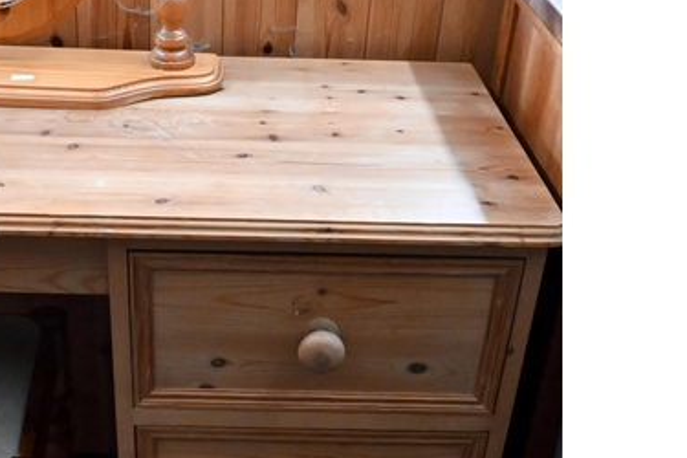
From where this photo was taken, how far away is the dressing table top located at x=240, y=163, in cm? 163.4 cm.
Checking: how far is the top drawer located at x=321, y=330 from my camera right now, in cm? 160.7 cm.
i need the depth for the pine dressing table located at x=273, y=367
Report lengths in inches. 64.7 in.
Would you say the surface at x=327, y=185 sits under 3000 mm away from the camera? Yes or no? Yes.
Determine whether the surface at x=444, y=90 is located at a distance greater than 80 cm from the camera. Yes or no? Yes.
